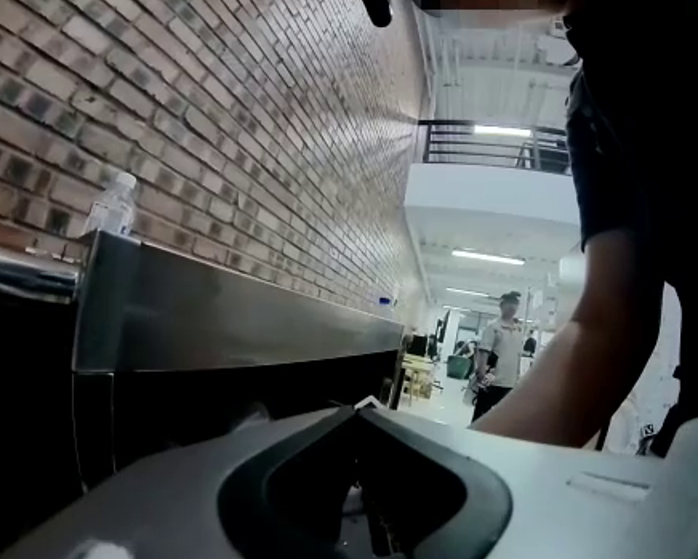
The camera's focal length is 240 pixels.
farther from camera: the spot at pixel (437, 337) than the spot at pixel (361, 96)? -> yes
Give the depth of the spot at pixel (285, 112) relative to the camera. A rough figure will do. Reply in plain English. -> The spot at pixel (285, 112) is at a depth of 83 cm.
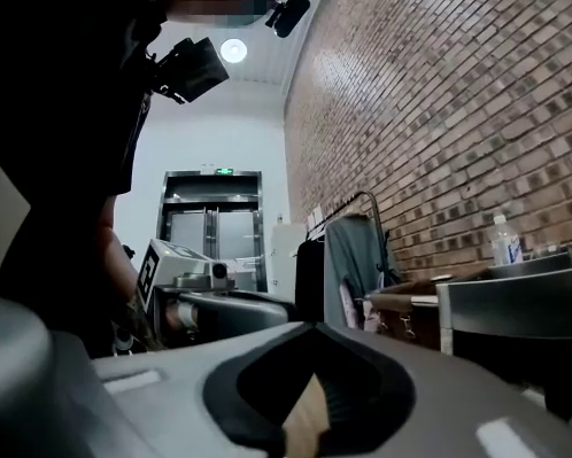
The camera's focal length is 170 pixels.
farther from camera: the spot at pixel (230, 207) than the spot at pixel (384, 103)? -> yes
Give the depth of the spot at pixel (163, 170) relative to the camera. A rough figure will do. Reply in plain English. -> The spot at pixel (163, 170) is at a depth of 329 cm.
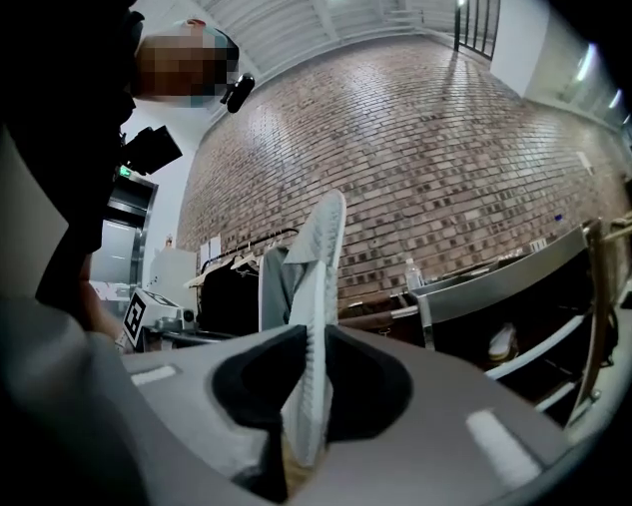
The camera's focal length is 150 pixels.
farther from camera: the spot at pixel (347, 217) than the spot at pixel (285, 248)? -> yes
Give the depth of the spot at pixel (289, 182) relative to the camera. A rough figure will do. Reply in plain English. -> The spot at pixel (289, 182) is at a depth of 118 cm.
